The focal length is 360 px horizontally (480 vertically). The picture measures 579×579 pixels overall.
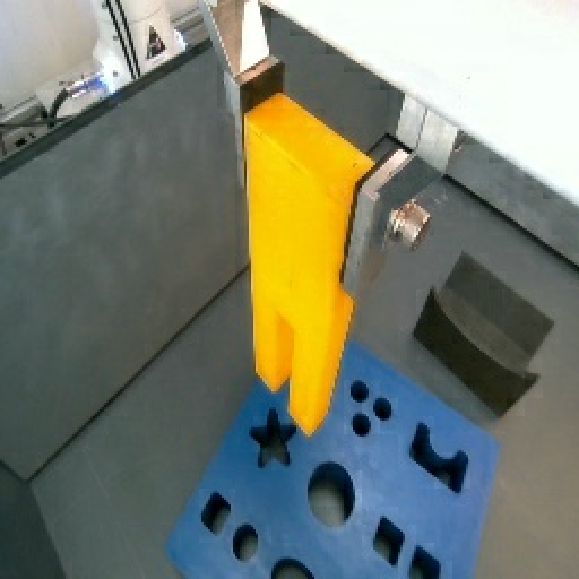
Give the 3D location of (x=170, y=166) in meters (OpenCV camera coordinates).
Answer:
(-0.139, -0.117, 0.438)

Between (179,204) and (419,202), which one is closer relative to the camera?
(179,204)

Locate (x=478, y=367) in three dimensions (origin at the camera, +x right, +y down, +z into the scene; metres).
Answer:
(0.218, 0.063, 0.392)

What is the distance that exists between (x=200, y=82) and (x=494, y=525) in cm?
50.5

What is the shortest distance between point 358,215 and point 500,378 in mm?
350

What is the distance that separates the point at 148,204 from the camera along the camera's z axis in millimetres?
426

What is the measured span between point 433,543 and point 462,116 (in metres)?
0.317

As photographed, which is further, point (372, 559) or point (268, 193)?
point (372, 559)

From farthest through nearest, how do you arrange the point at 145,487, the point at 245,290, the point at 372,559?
the point at 245,290 > the point at 145,487 > the point at 372,559

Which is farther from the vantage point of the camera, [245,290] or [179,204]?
[245,290]

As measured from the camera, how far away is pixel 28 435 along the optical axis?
374mm

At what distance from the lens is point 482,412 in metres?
0.406

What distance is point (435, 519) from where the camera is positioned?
313 millimetres

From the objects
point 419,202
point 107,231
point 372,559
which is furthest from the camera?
point 419,202

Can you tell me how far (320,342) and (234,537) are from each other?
0.701ft

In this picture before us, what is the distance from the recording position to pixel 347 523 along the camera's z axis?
31.2 cm

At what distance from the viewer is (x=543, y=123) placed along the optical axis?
60mm

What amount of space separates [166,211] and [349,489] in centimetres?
31.7

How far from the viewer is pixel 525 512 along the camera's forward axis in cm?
35.9

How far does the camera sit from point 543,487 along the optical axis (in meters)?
0.368

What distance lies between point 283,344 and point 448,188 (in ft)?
1.539

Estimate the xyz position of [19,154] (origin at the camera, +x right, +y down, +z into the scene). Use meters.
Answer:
(-0.288, -0.112, 0.383)

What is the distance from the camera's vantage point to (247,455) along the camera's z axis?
0.340 metres
